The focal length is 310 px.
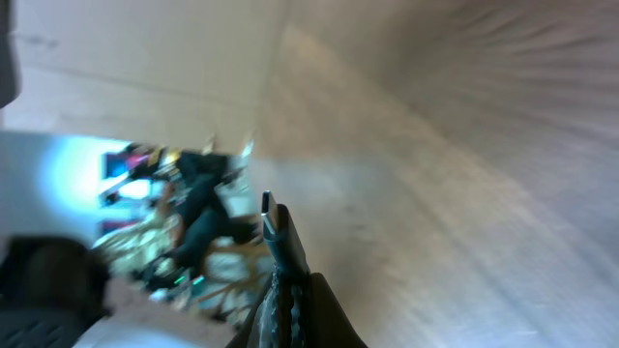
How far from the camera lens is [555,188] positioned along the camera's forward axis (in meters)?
0.24

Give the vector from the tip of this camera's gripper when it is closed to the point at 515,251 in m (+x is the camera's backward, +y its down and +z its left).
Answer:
(-0.164, 0.031, -0.174)

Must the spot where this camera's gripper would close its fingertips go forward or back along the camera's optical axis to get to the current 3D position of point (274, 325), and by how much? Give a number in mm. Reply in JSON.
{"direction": "back", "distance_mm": 32}

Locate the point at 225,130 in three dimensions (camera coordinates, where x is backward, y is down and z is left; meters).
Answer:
(-0.827, -0.112, 0.213)

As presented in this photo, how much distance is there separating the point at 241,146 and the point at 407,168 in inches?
23.08

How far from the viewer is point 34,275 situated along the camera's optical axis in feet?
0.85

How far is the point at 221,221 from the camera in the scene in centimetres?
186.1

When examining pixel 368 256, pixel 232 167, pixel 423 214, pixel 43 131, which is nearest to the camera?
pixel 423 214

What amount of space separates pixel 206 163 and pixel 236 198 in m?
0.61

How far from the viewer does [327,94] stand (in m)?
0.54

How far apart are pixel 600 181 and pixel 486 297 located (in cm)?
12.9

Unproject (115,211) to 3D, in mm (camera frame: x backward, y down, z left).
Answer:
(-2747, 343, 1685)

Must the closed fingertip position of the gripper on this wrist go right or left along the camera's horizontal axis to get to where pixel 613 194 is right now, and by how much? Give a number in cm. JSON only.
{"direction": "right", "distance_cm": 20.6}

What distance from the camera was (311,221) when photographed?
21.76 inches

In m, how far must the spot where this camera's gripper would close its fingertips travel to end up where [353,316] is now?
0.38

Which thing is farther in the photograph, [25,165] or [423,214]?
[25,165]

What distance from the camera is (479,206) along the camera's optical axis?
289 mm

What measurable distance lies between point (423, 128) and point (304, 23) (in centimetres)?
40.9

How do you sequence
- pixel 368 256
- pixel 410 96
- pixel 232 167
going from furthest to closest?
pixel 232 167 → pixel 368 256 → pixel 410 96

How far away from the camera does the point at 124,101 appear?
70.0 centimetres

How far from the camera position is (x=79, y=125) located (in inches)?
27.24

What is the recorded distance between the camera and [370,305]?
40.5 cm

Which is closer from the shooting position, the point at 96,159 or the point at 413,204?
the point at 413,204

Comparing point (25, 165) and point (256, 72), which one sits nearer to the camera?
point (256, 72)

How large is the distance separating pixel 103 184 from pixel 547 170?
3.14m

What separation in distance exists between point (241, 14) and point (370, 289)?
62.0cm

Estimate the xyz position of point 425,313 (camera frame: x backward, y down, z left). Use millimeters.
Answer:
(-332, 151, -126)
